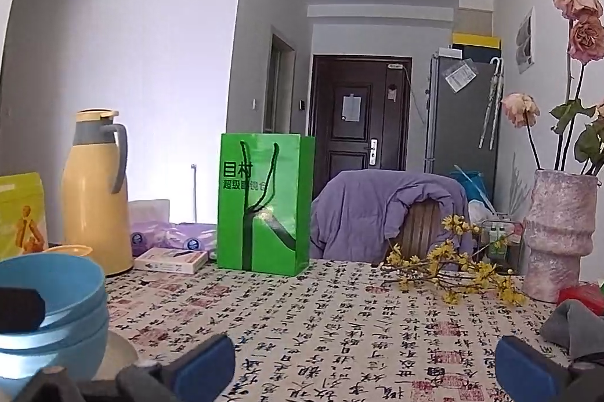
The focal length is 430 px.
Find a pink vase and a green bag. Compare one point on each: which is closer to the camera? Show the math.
Pink vase: pixel (563, 214), depth ≈ 70.7 cm
Green bag: pixel (266, 172), depth ≈ 80.3 cm
Depths: 70.7 < 80.3
Answer: pink vase
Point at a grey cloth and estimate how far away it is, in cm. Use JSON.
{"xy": [589, 336], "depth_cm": 49.1}
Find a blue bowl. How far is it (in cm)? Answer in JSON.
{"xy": [11, 371], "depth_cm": 24.3}
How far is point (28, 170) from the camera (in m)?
3.210
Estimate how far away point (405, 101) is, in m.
4.930
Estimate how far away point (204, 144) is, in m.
2.971
